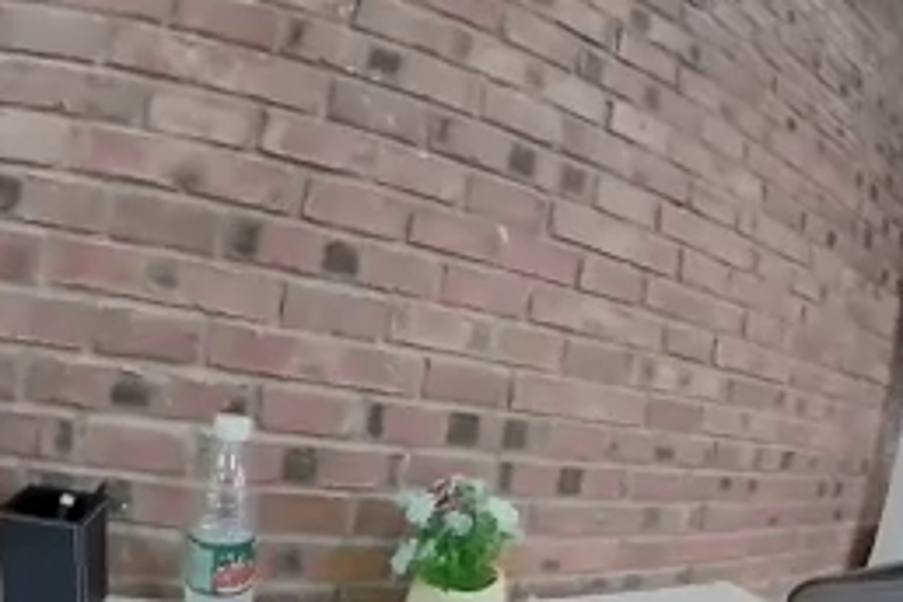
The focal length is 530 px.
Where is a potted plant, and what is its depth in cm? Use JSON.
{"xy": [456, 523], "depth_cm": 55.1}
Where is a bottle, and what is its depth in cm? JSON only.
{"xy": [225, 537], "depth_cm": 43.8}
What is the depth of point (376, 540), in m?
0.623
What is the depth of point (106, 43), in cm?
41.5
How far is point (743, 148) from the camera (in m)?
0.844
